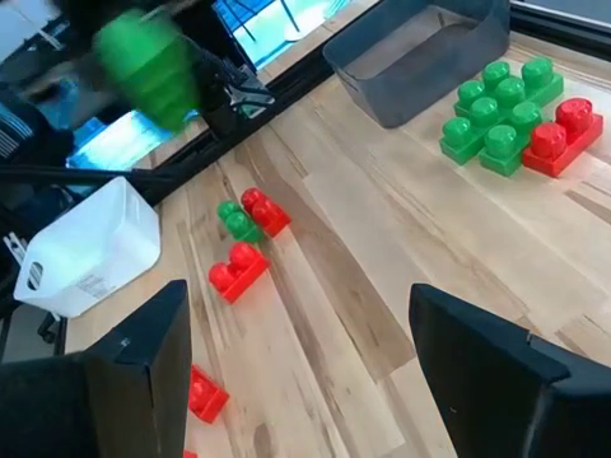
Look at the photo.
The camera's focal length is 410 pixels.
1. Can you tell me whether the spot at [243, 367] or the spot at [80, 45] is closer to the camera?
spot at [80, 45]
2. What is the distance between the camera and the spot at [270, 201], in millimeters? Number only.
497
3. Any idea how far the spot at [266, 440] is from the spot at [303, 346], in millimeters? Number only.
86
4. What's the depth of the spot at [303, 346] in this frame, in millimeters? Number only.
389
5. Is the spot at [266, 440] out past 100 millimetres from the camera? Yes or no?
Yes
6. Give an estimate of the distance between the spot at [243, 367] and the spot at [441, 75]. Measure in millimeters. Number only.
389
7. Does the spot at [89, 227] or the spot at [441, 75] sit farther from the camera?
spot at [89, 227]
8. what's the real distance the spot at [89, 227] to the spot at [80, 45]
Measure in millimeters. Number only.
382
